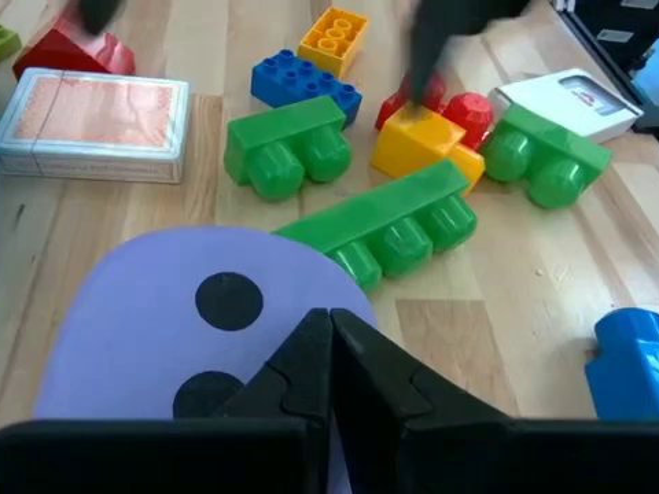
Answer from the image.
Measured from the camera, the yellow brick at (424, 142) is 24.6 centimeters away.
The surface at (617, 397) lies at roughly 19.7 centimeters from the camera.
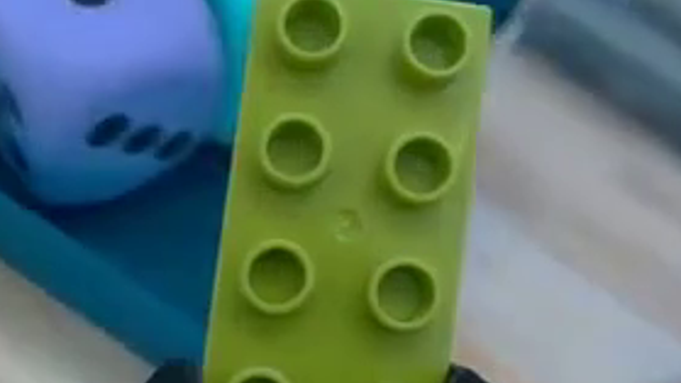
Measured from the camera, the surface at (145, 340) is 27.6 centimeters away.
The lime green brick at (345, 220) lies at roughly 10.4 centimeters from the camera.
